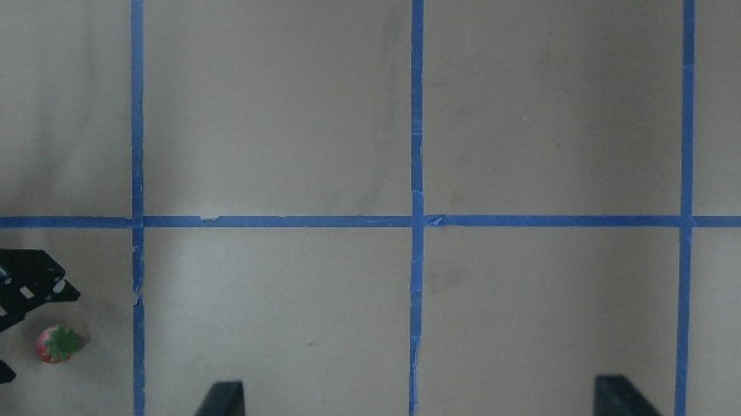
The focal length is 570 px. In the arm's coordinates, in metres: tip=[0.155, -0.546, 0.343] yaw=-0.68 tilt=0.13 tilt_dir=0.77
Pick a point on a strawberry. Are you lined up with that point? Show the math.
Strawberry: pixel (58, 341)
Going straight down, the gripper lands at: (384, 262)
Offset right in the image ≈ -0.274 m
Offset up in the image ≈ -0.058 m
Image right, in the arm's axes = (cos(yaw), sin(yaw)) = (cos(-0.68), sin(-0.68)) = (0.778, -0.629)
Image up, in the arm's axes = (-sin(yaw), cos(yaw)) = (0.629, 0.778)
Move = offset right × image right + offset up × image up = -0.274 × (0.778, -0.629) + (-0.058) × (0.629, 0.778) = (-0.250, 0.127) m
Goal = tip + move = (0.155, -0.546) + (-0.250, 0.127) = (-0.095, -0.419) m
Distance to move = √((-0.250)² + 0.127²) = 0.280 m
Lined up (within 0.02 m)? 0.280 ≥ 0.02, so no
